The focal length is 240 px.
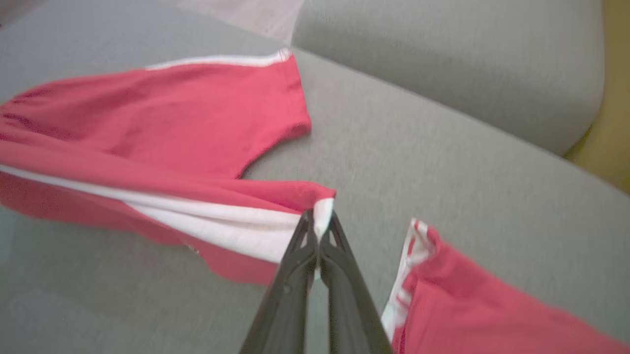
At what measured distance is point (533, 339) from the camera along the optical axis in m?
0.16

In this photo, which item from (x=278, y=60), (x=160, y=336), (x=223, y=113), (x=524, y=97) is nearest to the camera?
(x=160, y=336)

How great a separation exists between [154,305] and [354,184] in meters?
0.21

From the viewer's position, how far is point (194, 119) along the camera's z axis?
25.5 centimetres

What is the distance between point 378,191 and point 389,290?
0.09 metres

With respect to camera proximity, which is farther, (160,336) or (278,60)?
(278,60)

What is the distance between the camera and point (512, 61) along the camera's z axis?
0.37 m

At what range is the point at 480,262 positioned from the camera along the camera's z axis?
8.61 inches

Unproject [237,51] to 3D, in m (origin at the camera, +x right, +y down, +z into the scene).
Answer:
(-0.109, -0.203, 0.335)

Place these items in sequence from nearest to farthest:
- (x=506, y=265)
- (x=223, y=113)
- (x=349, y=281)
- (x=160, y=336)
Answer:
(x=349, y=281)
(x=160, y=336)
(x=506, y=265)
(x=223, y=113)

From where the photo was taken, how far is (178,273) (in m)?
0.21

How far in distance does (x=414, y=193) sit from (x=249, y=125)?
184 millimetres

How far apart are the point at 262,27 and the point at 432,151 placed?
0.95 meters

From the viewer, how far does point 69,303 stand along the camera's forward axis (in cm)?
20.4

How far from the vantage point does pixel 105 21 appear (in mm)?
364

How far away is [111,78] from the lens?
25.8 cm

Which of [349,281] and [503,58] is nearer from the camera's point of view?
[349,281]

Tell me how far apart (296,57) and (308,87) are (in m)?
0.06

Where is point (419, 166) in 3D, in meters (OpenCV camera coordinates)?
(0.111, -0.033, 0.259)

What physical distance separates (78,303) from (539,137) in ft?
2.14

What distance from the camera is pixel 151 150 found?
0.24 metres

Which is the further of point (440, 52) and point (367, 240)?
point (440, 52)

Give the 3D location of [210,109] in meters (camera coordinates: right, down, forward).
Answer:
(-0.114, -0.095, 0.262)
